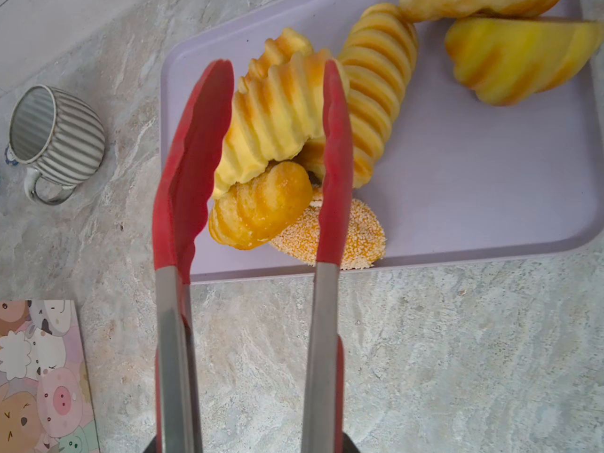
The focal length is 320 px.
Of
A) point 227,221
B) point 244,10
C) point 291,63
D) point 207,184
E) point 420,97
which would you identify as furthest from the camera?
point 244,10

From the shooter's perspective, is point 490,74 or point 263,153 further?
point 490,74

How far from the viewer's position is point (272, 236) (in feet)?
0.83

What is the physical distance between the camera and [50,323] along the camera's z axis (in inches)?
12.30

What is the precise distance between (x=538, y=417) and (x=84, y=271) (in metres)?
0.47

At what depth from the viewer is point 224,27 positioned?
373mm

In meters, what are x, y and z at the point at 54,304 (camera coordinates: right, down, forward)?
(-0.298, 0.086, 0.328)

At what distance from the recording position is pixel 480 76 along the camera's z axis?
0.27m

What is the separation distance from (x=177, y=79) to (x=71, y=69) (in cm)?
19.6

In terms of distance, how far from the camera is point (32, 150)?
0.34 meters

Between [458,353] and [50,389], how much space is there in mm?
399

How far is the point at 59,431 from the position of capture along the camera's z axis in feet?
0.91

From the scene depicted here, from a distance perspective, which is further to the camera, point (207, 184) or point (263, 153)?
point (263, 153)

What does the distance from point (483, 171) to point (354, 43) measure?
5.59 inches

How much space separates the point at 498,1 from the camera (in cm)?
24.3

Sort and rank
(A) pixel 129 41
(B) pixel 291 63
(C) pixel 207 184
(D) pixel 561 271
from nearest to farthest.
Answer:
(C) pixel 207 184, (B) pixel 291 63, (D) pixel 561 271, (A) pixel 129 41

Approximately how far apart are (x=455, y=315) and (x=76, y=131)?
1.383 feet

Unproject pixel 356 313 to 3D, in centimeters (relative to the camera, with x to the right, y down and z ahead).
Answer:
(4.6, 7.6, 29.1)

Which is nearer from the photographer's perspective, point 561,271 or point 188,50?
point 561,271

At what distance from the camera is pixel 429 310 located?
0.28 meters

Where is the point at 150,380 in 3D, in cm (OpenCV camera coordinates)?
(-17.2, 16.3, 31.7)

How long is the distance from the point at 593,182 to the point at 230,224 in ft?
0.88

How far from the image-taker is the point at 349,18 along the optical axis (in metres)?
0.35
